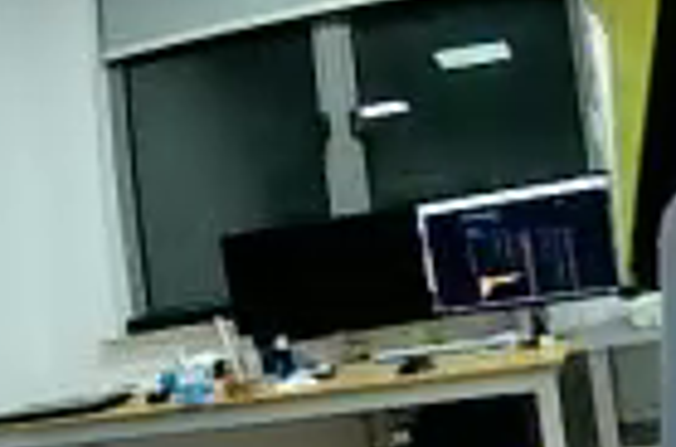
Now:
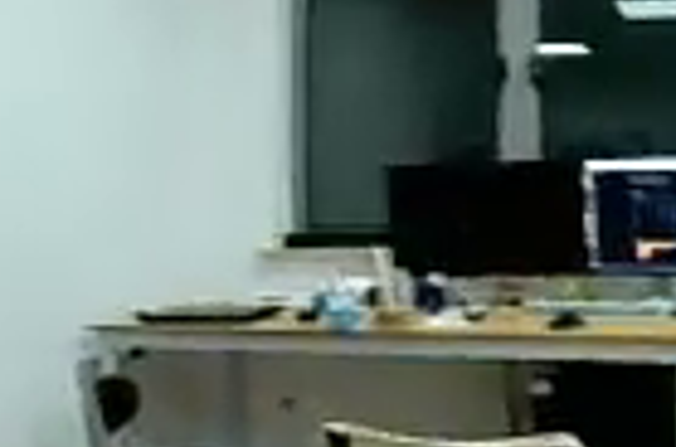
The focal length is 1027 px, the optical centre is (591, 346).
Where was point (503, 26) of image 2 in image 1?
[321, 84]
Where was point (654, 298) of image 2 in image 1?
[501, 333]
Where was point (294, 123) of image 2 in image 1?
[124, 207]
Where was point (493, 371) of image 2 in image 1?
[350, 425]
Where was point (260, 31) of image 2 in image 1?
[81, 117]
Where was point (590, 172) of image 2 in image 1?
[424, 216]
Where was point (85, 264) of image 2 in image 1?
out of view
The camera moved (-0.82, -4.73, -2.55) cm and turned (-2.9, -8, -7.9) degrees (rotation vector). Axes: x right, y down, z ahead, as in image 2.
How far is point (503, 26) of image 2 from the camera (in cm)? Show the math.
In image 1: (321, 84)
Lens distortion: too large to triangulate
Depth by eye ≈ 316.0 cm
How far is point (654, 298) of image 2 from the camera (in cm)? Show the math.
In image 1: (501, 333)
Lens distortion: small
Corrected for the turn = (501, 333) rotated by (2.9, 8, 7.9) degrees = (650, 279)
Parallax in y = 279 - 298 = -19 px
Pixels from centre = 279 - 346 = -67 px
Depth = (focal length × move down - pixels from centre × move ahead) / parallax = (1027 × (-4.73) - (-67) × (-2.55)) / (-19) = (-4857.71 - 170.85) / (-19) = -5028.56 / (-19) = 264.7 cm
